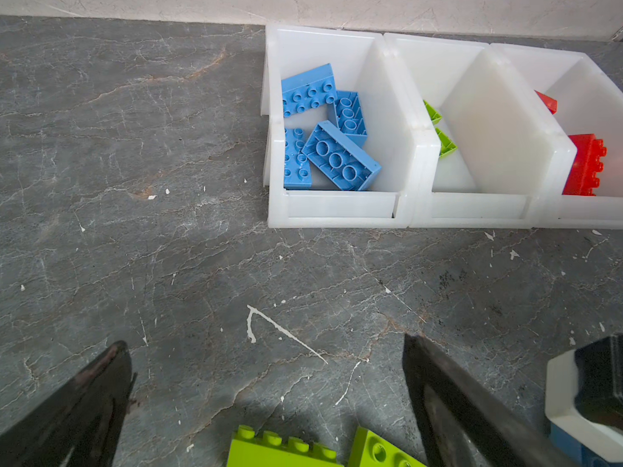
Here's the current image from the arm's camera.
Q: What forward distance along the gripper's pointing direction separates the fingertips from the blue brick at (335, 154) in cm? Just the number.
A: 17.9
Q: Tell me the sideways distance I'd have to cover to line up with the blue brick at (335, 154). Answer in cm.
A: 5.9 right
Q: Shift the hand to face the lime green brick at (253, 451): how much over and up or down in cm?
A: 0.9 left; 9.7 down
Q: From the tips of the fingers, how far forward along the approach axis is the lime green brick at (253, 451) in cm? Just the number.
A: 2.0
